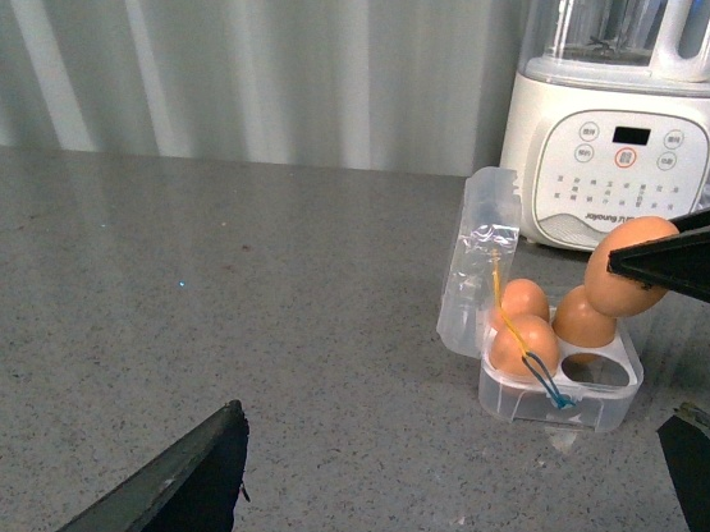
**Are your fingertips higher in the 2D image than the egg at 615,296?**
no

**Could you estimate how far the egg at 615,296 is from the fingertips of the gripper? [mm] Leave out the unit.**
212

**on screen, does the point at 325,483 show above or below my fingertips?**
below

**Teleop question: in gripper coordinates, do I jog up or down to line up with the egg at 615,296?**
down

